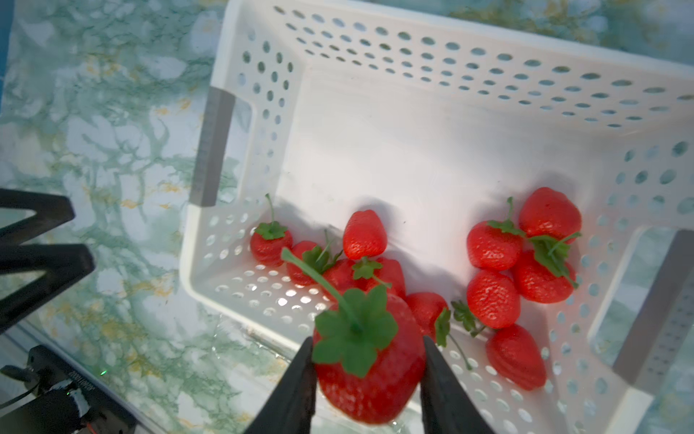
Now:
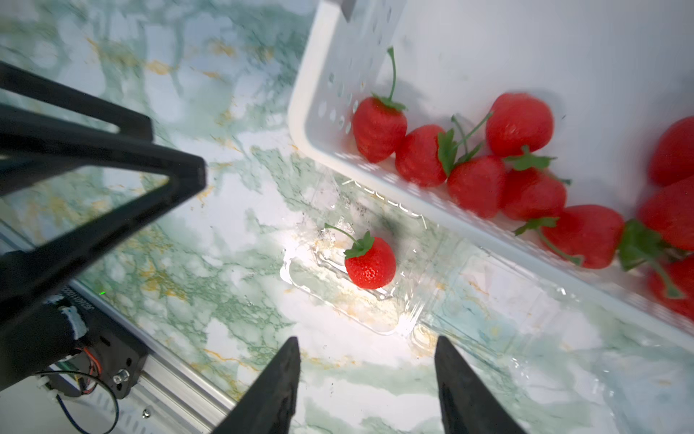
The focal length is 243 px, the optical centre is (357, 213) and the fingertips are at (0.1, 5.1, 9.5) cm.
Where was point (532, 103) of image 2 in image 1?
[365, 225]
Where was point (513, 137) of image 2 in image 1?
[356, 251]
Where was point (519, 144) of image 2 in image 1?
[360, 256]
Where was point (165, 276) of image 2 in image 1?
[144, 359]
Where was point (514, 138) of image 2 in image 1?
[356, 252]
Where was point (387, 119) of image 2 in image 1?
[271, 244]
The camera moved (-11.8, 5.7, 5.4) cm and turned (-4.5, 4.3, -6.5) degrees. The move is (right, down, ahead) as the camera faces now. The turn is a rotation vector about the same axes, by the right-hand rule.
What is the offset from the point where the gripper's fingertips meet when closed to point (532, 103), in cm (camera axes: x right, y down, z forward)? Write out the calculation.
Match in image 1: (365, 225)
Lens distortion: small
Without the rotation = (365, 225) rotated by (4.5, -4.3, 6.5) degrees = (346, 206)
Disparity in x = 346 - 532 = -186 px
Pixels from centre = 346 - 357 = -11 px
Depth = (focal length * move right - pixels from centre * move ahead) / disparity = (243 * (-11.8) - (-11) * 5.4) / (-186) = (-2867.4 - (-59.4)) / (-186) = -2808 / (-186) = 15.1 cm
Right of the camera ≈ 10.9 cm
Down from the camera ≈ -6.4 cm
From the fingertips = (right, down, depth) - fingertips = (10.9, -6.4, 15.1) - (0.1, 5.1, 9.5) = (10.8, -11.5, 5.6) cm
If I closed now, would that point be between the fingertips? no
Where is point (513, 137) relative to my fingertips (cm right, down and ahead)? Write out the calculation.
Match in image 1: (356, 251)
Lens distortion: small
Without the rotation = (356, 251) rotated by (4.5, -4.3, 6.5) degrees = (335, 230)
Disparity in x = 335 - 513 = -178 px
Pixels from centre = 335 - 357 = -22 px
Depth = (focal length * move right - pixels from centre * move ahead) / disparity = (243 * (-11.8) - (-22) * 5.4) / (-178) = (-2867.4 - (-118.8)) / (-178) = -2748.6 / (-178) = 15.4 cm
Right of the camera ≈ 9.9 cm
Down from the camera ≈ -4.5 cm
From the fingertips = (right, down, depth) - fingertips = (9.9, -4.5, 15.4) - (0.1, 5.1, 9.5) = (9.8, -9.6, 5.9) cm
If I closed now, would that point be between the fingertips? no
